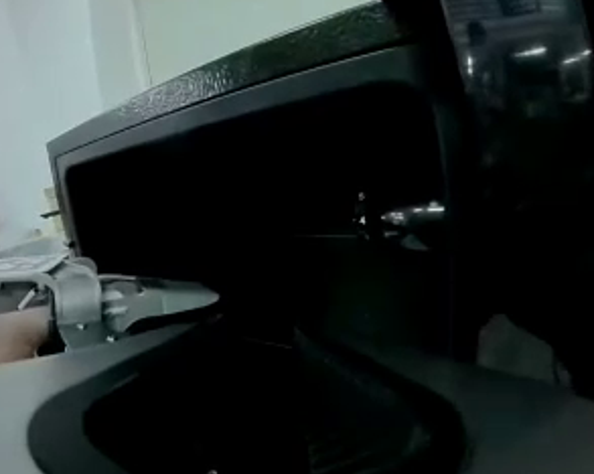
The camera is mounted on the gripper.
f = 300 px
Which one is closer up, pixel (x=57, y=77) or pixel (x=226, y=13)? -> Pixel (x=226, y=13)
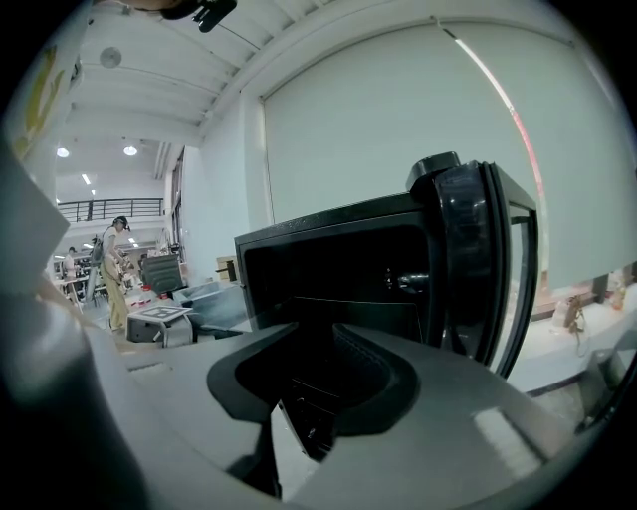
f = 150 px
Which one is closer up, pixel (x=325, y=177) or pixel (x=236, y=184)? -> Pixel (x=325, y=177)
